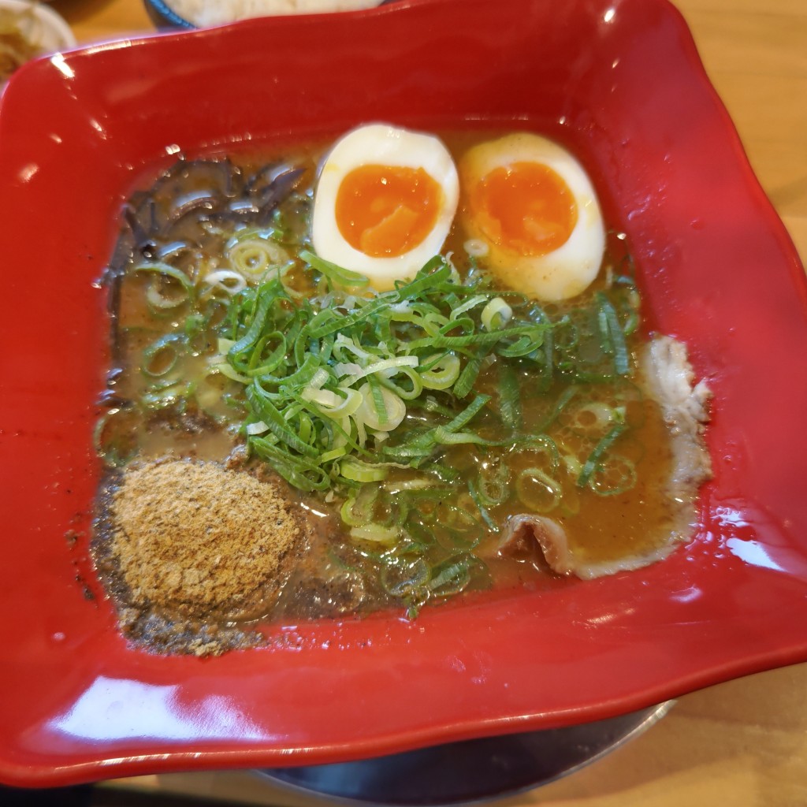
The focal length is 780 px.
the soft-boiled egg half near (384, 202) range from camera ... 24.3 centimeters.
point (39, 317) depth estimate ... 20.9 centimeters.
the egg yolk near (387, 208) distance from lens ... 24.3 centimeters.
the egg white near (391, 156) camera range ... 24.5 centimeters.
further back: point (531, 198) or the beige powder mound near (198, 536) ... Point (531, 198).
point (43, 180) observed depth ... 21.6 centimeters.
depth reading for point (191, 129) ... 24.2 centimeters.
